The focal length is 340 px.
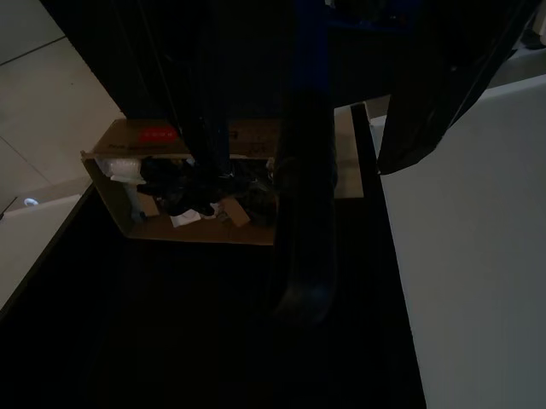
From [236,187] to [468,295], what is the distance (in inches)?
22.20

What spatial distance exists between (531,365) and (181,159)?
691 mm

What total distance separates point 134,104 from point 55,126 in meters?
0.248

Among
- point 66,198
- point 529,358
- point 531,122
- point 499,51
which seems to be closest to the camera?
point 499,51

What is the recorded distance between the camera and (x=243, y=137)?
763 mm

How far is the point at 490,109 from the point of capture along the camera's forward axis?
0.616m

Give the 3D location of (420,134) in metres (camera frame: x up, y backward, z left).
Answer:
(0.019, -0.082, -0.036)

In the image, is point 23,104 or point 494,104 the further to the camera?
point 23,104

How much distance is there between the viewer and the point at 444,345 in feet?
1.248

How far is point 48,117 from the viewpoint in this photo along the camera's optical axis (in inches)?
33.61

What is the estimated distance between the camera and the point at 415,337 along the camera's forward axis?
0.398 meters

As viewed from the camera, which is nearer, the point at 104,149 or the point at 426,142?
the point at 426,142

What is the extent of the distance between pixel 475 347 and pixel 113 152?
75.3 cm

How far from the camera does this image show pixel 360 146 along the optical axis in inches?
26.37

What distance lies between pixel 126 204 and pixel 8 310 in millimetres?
340

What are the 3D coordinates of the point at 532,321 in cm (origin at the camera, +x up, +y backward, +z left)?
(-12.4, -36.7, -28.8)

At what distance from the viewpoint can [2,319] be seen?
25.96 inches

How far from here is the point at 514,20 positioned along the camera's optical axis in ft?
0.200

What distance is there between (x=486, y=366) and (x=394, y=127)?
37.4 centimetres

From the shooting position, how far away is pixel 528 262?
412 millimetres

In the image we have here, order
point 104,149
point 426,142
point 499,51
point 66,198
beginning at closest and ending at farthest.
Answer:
1. point 499,51
2. point 426,142
3. point 104,149
4. point 66,198

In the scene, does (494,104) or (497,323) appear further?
(494,104)

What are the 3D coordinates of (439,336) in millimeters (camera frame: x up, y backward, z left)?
(-148, -388, -195)
